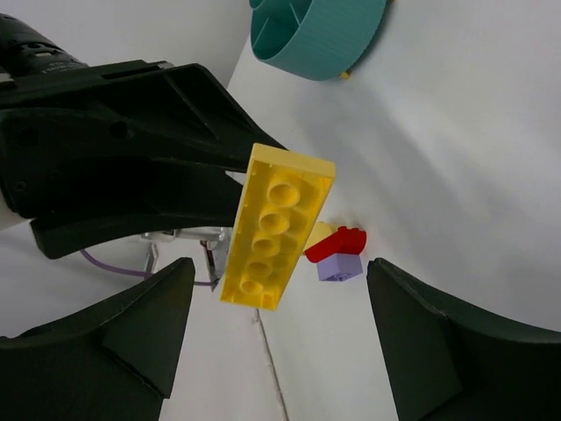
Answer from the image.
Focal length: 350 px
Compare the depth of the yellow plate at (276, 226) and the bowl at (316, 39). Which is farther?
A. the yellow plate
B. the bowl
B.
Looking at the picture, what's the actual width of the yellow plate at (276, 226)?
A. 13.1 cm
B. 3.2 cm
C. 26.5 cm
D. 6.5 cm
B.
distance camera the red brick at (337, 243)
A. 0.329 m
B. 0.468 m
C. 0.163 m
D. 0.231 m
A.
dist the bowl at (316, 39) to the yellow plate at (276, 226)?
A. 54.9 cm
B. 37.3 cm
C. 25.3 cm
C.
